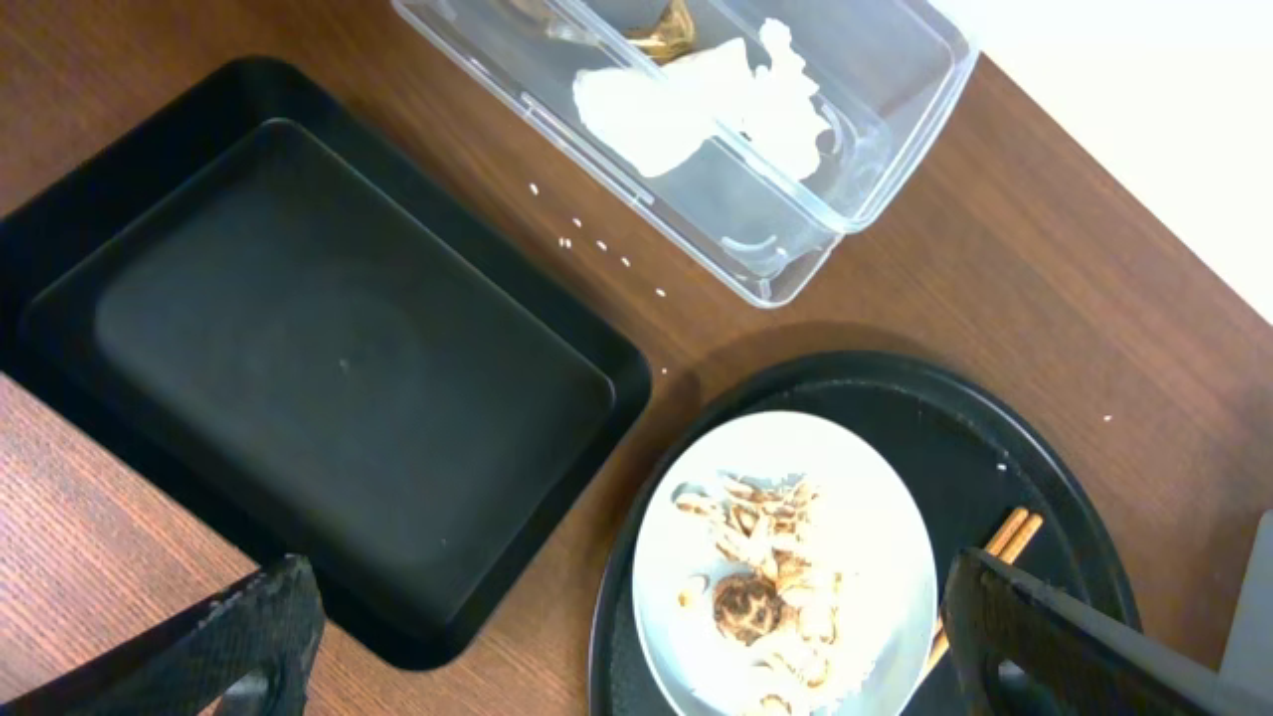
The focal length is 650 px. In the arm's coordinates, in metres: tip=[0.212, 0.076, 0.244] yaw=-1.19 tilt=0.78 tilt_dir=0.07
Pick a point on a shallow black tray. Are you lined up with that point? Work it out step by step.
Shallow black tray: pixel (299, 378)
Where the gripper would land if it went straight down: (492, 554)
Gap right in the picture ≈ -0.102 m
Gap up in the picture ≈ 0.085 m
Picture right, in the arm's axes = (cos(yaw), sin(yaw)) = (cos(-1.19), sin(-1.19)) = (0.372, -0.928)
Picture up, in the arm's axes = (-sin(yaw), cos(yaw)) = (0.928, 0.372)
Move = gap right * picture right + gap up * picture up = -0.102 * (0.372, -0.928) + 0.085 * (0.928, 0.372) = (0.041, 0.126) m
Goal = tip + move = (0.212, 0.076) + (0.041, 0.126) = (0.253, 0.202) m
Distance to move = sqrt(0.041^2 + 0.126^2) = 0.133 m
Lined up (within 0.02 m)? 0.133 >= 0.02, so no
